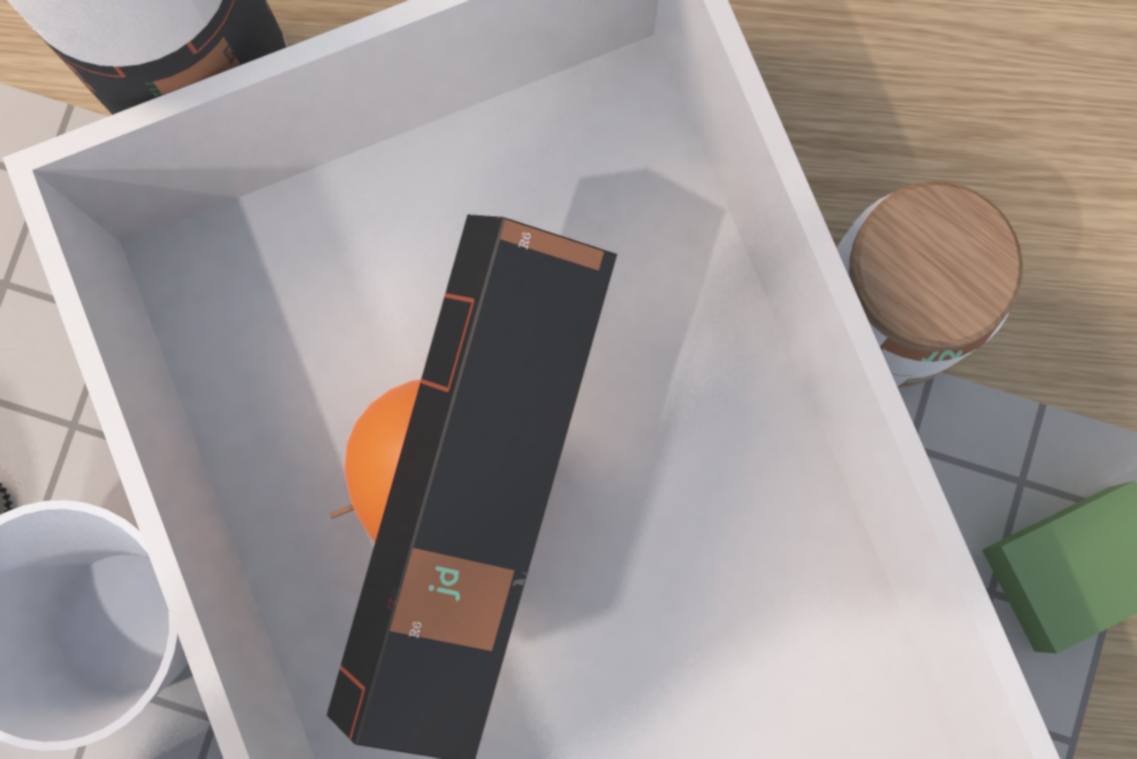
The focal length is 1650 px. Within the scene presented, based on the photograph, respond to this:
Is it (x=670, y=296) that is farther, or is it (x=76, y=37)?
(x=670, y=296)

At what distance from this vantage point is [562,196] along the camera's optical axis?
2.303 ft

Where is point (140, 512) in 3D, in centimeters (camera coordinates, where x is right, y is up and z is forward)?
(-14.7, -4.6, 56.7)

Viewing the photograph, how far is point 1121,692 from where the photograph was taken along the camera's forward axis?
26.61 inches

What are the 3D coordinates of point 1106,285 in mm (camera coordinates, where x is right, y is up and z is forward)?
(228, 40, 700)

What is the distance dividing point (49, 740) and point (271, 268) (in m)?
0.217

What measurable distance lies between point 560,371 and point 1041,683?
0.825ft

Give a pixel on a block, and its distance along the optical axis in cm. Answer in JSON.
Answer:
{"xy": [1072, 570], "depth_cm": 65.1}

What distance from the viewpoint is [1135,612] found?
649mm

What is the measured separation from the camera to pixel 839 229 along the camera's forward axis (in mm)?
703

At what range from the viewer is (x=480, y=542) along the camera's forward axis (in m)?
0.579

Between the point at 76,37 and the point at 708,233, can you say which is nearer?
the point at 76,37

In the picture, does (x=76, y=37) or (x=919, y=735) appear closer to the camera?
(x=76, y=37)

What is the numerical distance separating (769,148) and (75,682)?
347 mm

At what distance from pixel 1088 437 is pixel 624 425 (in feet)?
0.636

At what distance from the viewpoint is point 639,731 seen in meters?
0.671

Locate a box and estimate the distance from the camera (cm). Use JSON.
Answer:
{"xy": [470, 489], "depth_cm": 57.5}

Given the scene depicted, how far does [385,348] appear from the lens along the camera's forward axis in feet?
2.273

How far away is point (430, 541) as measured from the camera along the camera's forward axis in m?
0.571
